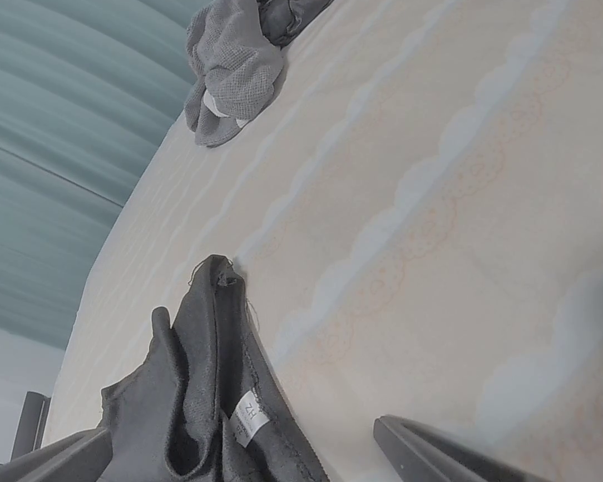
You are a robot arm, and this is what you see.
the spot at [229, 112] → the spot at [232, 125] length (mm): 19
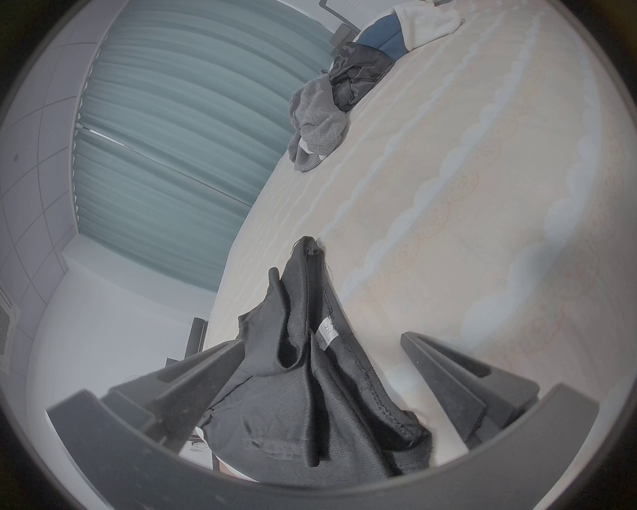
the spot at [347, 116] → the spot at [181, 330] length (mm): 3028
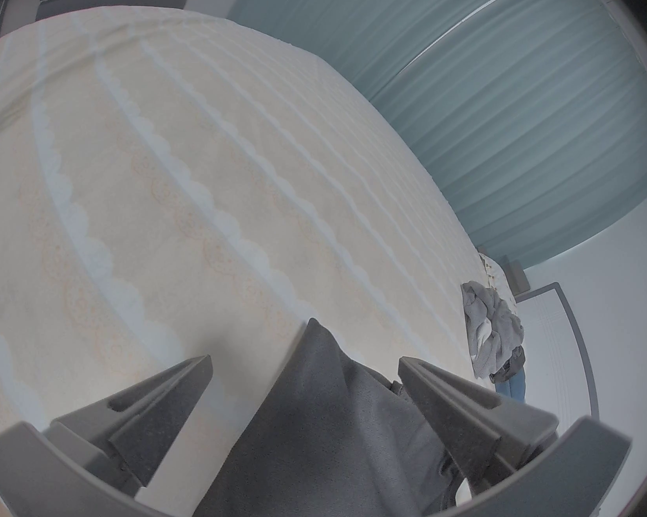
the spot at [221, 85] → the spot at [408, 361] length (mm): 330
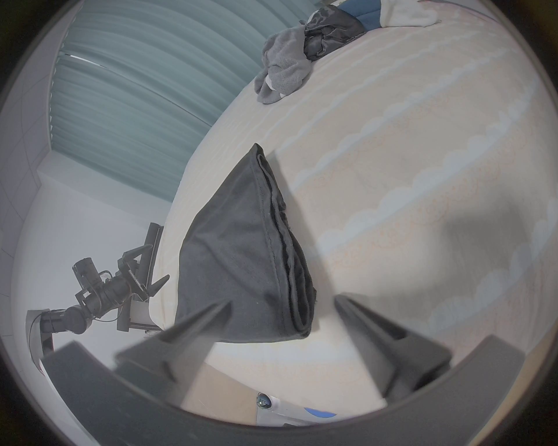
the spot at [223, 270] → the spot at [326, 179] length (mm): 169
